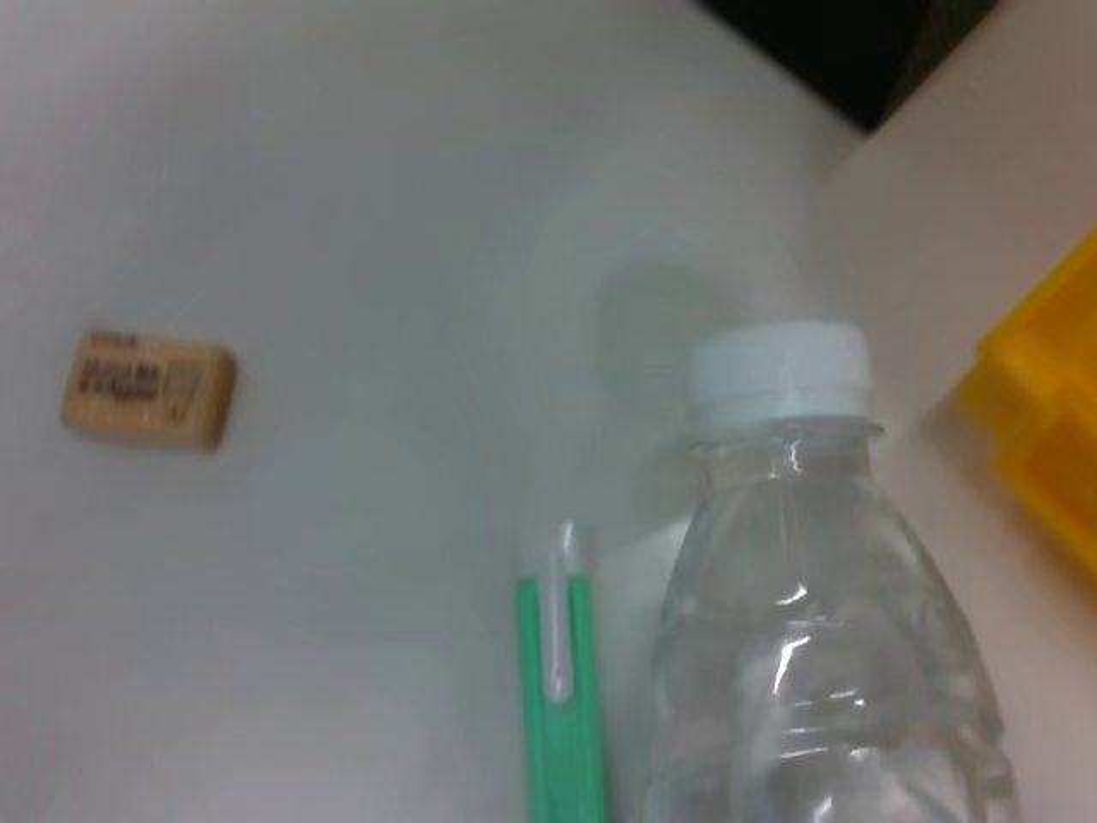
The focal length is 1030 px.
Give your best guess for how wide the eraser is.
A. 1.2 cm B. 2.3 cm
B. 2.3 cm
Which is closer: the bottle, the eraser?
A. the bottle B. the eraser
A. the bottle
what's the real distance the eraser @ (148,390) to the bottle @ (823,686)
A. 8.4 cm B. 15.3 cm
B. 15.3 cm
